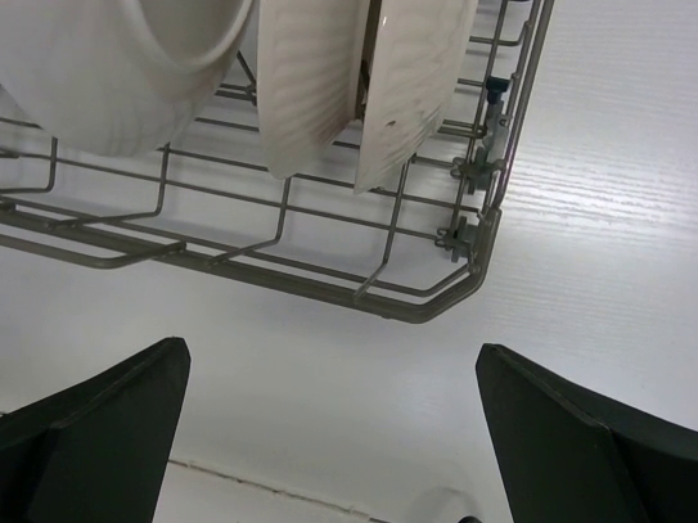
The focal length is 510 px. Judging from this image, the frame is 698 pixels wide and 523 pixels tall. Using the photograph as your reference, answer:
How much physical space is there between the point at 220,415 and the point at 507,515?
27.4 cm

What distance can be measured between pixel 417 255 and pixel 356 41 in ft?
0.693

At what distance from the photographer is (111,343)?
1.600 ft

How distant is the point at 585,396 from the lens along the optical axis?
0.099 m

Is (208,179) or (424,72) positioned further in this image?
(208,179)

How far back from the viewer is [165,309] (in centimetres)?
47.0

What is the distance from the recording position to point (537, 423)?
10.4cm

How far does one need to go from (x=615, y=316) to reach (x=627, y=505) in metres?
0.360

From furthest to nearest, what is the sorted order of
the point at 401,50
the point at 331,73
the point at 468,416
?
the point at 468,416, the point at 331,73, the point at 401,50

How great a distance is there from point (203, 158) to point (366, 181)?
0.228 m

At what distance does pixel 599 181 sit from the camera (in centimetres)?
38.2

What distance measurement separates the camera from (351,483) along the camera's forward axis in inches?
17.96

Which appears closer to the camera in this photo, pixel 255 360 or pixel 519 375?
pixel 519 375

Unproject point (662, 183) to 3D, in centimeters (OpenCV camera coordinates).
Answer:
(22.9, -5.7, 37.3)

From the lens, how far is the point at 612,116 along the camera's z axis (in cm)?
37.4

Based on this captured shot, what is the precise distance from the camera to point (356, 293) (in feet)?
0.938

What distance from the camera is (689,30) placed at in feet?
1.172

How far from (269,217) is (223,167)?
2.32 inches

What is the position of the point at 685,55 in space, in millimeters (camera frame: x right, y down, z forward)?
(235, -144, 360)

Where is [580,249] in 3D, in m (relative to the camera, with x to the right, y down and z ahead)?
(0.178, -0.009, 0.391)

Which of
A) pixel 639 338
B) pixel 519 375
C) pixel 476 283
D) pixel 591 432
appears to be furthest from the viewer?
pixel 639 338

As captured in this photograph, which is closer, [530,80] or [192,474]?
[530,80]

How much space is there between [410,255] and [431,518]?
0.783 feet
